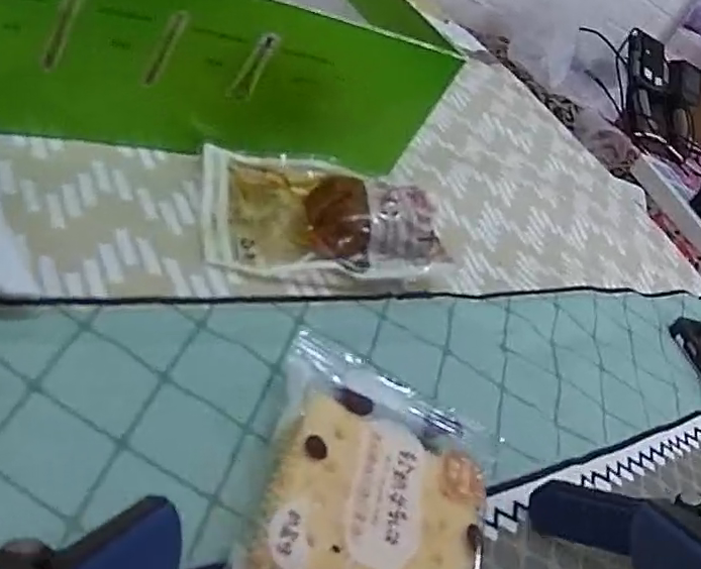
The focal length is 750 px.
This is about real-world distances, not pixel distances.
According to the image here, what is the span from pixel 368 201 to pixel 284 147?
53 millimetres

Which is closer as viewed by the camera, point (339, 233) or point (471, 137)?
point (339, 233)

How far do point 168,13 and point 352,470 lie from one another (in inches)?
6.03

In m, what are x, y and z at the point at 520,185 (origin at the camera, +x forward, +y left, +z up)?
(0.421, -0.096, 0.057)

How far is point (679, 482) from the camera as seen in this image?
0.934ft

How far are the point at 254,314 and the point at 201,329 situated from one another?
2.2 cm

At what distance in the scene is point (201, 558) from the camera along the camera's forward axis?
0.525ft

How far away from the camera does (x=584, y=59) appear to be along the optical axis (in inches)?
42.51

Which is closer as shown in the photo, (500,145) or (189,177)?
(189,177)

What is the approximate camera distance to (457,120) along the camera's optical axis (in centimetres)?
46.3

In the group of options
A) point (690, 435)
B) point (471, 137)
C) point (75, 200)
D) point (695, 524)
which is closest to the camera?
point (695, 524)

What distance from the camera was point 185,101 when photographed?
0.849ft

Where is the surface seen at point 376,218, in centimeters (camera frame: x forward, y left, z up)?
(26.4, -0.9, 2.3)

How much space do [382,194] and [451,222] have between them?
0.279 feet

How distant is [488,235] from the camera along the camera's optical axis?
0.360 meters

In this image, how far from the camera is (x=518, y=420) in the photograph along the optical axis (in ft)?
0.853

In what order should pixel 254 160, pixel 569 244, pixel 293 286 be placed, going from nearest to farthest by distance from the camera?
pixel 293 286 → pixel 254 160 → pixel 569 244

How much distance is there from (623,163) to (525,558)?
835 millimetres

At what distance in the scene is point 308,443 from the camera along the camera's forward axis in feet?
0.604

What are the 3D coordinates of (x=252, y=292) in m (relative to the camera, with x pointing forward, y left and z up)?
(0.240, 0.032, -0.002)

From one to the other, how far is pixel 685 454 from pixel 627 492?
0.061 metres

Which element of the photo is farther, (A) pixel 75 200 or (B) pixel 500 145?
(B) pixel 500 145

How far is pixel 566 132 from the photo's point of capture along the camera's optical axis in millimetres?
568
